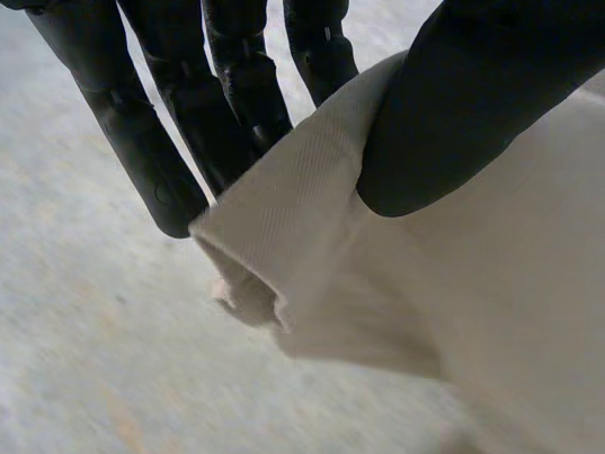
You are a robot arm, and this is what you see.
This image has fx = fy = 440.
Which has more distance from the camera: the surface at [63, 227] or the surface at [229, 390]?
The surface at [63, 227].
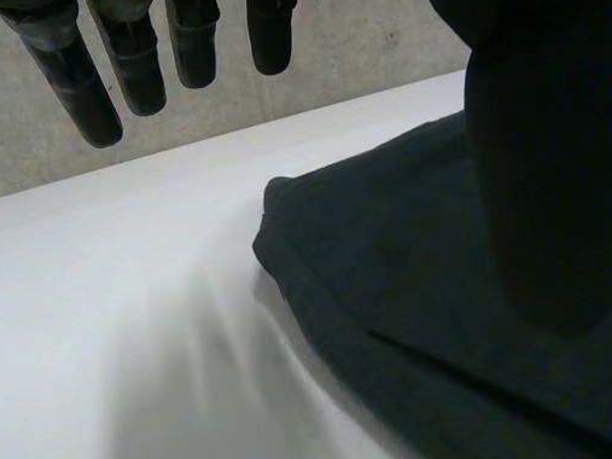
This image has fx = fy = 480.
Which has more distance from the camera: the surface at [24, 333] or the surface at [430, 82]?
The surface at [430, 82].
